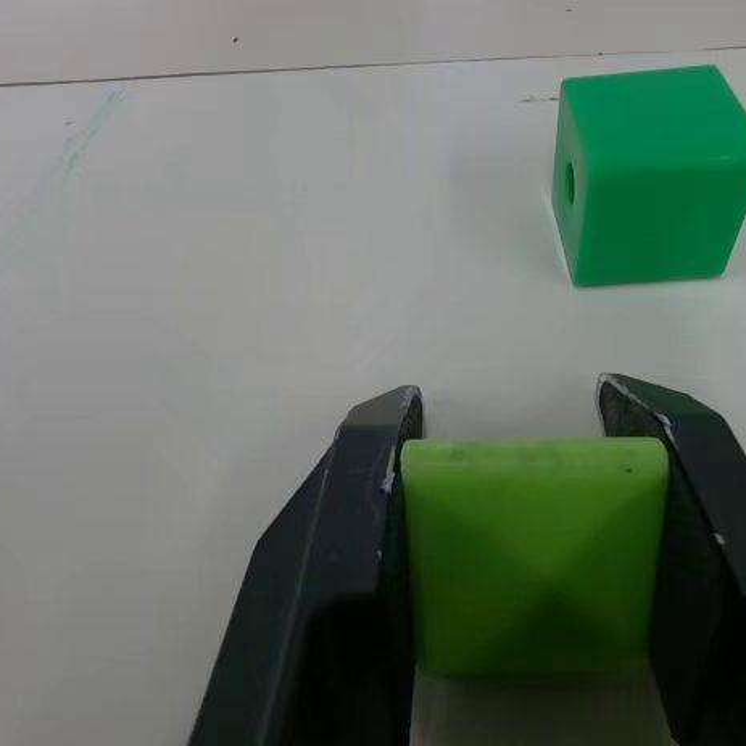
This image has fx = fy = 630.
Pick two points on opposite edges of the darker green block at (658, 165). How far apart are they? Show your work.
Actual size ≈ 4.0 cm
Endpoints: (652, 70), (667, 281)
Apparent size = sqrt((667 - 652)^2 + (281 - 70)^2) = 212 px
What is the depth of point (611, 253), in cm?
11.8
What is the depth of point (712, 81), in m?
0.118
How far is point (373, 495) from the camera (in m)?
0.062
